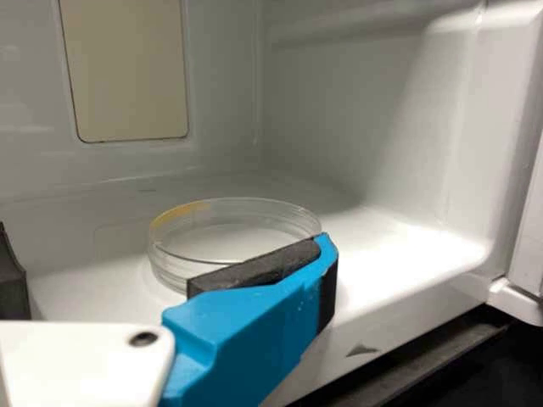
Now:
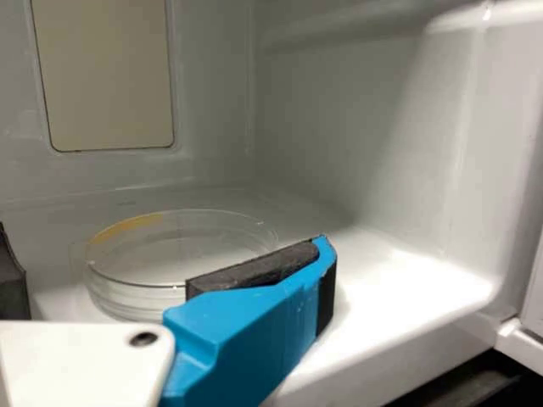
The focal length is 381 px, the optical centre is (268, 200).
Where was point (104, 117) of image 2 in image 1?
[125, 110]
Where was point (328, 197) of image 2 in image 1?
[335, 180]
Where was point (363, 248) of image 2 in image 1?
[371, 223]
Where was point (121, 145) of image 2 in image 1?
[141, 136]
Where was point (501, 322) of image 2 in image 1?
[491, 281]
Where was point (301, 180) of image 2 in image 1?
[309, 165]
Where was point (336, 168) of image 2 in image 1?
[343, 153]
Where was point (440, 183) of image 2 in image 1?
[439, 164]
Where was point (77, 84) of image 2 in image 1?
[101, 79]
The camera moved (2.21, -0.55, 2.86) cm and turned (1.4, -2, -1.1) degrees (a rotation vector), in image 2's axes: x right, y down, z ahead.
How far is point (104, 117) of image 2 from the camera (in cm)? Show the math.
Same point in image 1: (125, 110)
Lens distortion: small
Without the rotation = (125, 110) rotated by (-1.4, 2, 1.1) degrees = (142, 118)
Parallax in x = 142 - 104 = 38 px
Pixels from centre = 142 - 268 = -126 px
Depth = (focal length * move right - pixels from centre * move ahead) / parallax = (381 * 2.21 - (-126) * 2.86) / 38 = (842.01 - (-360.36)) / 38 = 1202.37 / 38 = 31.6 cm
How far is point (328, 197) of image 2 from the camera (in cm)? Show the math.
Same point in image 1: (335, 180)
Lens distortion: small
Without the rotation = (335, 180) rotated by (-1.4, 2, 1.1) degrees = (349, 191)
Parallax in x = 349 - 328 = 21 px
Pixels from centre = 349 - 268 = 81 px
Depth = (focal length * move right - pixels from centre * move ahead) / parallax = (381 * 2.21 - 81 * 2.86) / 21 = (842.01 - 231.66) / 21 = 610.35 / 21 = 29.1 cm
